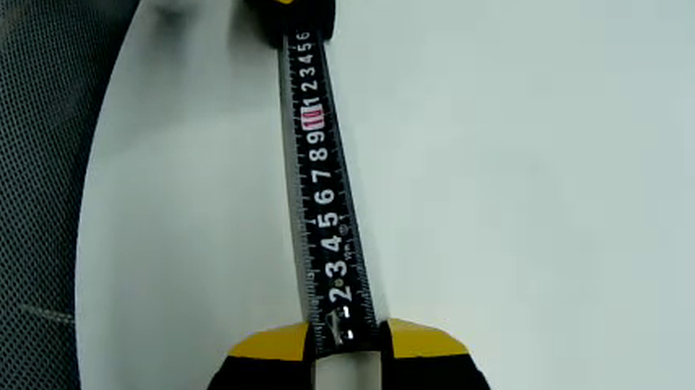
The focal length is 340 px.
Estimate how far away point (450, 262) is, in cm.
13.9
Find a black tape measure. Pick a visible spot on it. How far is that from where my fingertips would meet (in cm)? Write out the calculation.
Where the fingertips would meet: at (359, 318), depth ≈ 12.5 cm
Black tape measure: at (342, 319), depth ≈ 11.5 cm
Forward = object depth − fingertip depth = 11.5 − 12.5 = -1.0 cm
Right of the fingertips ≈ -0.7 cm
Down from the fingertips ≈ -0.5 cm
Straight-line distance = √(forward² + right² + down²) = √((-1.0)² + (-0.7)² + (-0.5)²) = 1.3 cm
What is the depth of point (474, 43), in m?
0.199
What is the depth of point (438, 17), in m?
0.211
